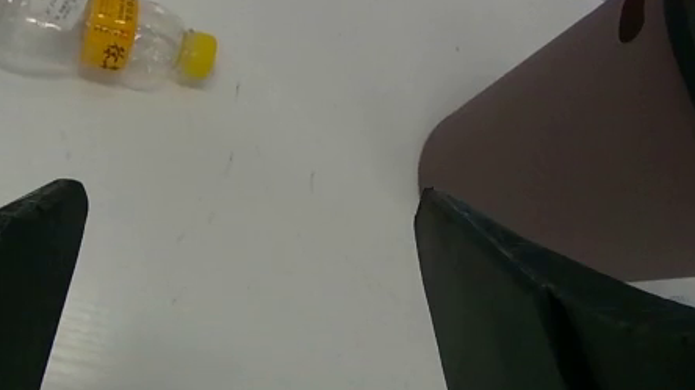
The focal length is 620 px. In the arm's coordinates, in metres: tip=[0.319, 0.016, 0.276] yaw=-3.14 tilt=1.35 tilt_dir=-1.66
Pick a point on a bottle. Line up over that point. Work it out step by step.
Bottle: at (55, 22)
Spot straight below the gripper: (99, 328)
Gap right in the picture ≈ -0.055 m
Gap up in the picture ≈ 0.169 m
Picture right, in the arm's axes = (cos(yaw), sin(yaw)) = (cos(-3.14), sin(-3.14)) = (-1.000, -0.002)
Picture up, in the arm's axes = (-sin(yaw), cos(yaw)) = (0.002, -1.000)
Move = gap right · picture right + gap up · picture up = -0.055 · (-1.000, -0.002) + 0.169 · (0.002, -1.000) = (0.055, -0.169) m
New position = tip + move = (0.319, 0.016) + (0.055, -0.169) = (0.374, -0.153) m
Distance to move = √(0.055² + (-0.169)²) = 0.178 m
Lined up already (within 0.02 m)? 0.178 ≥ 0.02, so no
